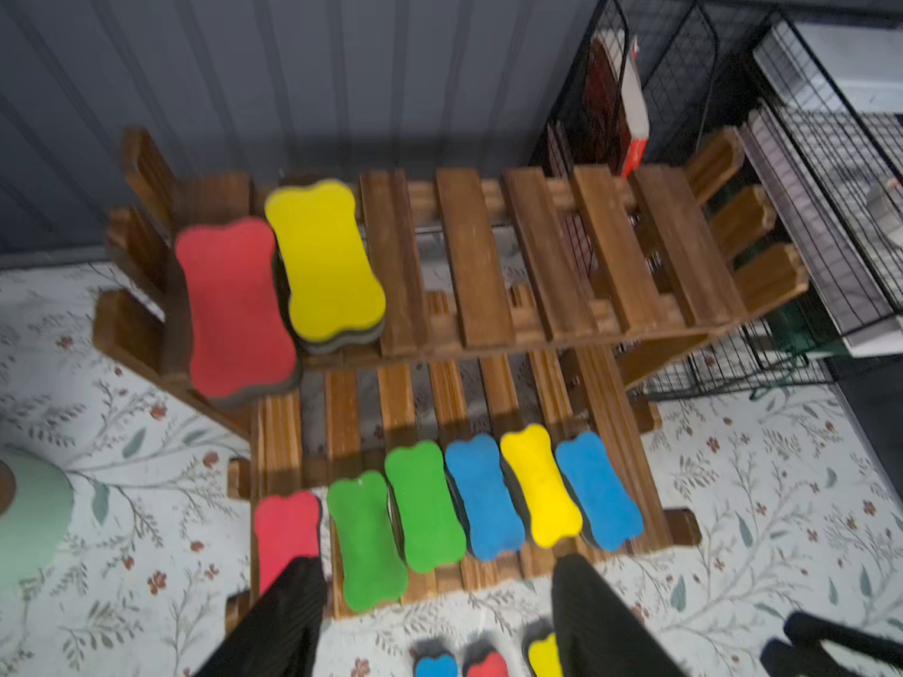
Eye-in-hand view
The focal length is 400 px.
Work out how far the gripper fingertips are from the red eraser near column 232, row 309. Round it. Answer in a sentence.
The fingertips are 11cm from the red eraser near column 232, row 309.

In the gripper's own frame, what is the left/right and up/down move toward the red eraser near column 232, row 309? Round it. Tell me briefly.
The gripper should go 8cm to the left and 3cm up.

